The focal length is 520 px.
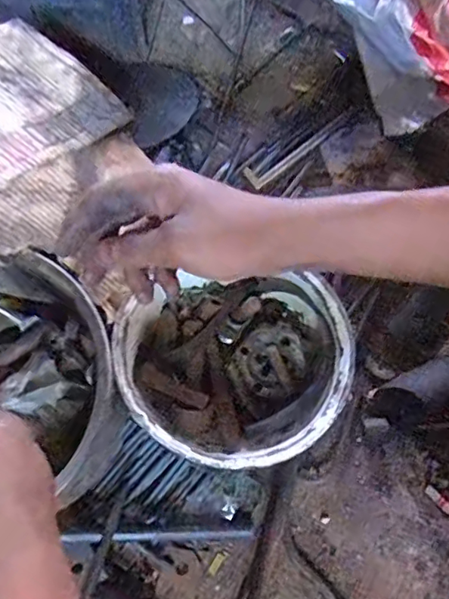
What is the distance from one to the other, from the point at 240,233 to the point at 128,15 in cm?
59.5

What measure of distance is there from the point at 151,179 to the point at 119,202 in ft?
0.088

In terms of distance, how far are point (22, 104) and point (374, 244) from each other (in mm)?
418

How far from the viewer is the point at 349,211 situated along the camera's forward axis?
1.001ft

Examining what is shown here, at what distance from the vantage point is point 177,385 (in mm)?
516

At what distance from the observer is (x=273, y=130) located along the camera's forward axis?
0.728 meters

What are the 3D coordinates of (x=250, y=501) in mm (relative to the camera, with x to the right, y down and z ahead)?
(28, 205, 524)

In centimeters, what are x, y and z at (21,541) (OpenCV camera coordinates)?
(-9.4, 11.4, 25.2)

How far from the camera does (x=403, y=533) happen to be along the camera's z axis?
0.509 m

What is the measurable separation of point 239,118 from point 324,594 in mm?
613

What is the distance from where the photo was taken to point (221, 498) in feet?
1.726

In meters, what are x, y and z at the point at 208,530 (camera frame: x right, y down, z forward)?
(-0.015, 0.227, 0.511)

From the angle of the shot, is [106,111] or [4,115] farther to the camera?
[106,111]

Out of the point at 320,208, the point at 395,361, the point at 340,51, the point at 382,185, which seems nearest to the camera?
the point at 320,208

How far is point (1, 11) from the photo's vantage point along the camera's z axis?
0.772m

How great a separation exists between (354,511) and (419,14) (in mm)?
565

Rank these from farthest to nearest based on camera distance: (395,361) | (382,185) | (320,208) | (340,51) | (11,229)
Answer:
(340,51)
(382,185)
(395,361)
(11,229)
(320,208)

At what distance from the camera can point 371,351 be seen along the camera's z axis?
587 mm

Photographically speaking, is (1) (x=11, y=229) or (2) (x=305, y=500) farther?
(2) (x=305, y=500)

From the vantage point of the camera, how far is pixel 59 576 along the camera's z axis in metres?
0.255

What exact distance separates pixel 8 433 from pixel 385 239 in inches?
9.31

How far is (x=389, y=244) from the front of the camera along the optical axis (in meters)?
0.311

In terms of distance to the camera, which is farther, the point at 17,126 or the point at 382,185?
the point at 382,185
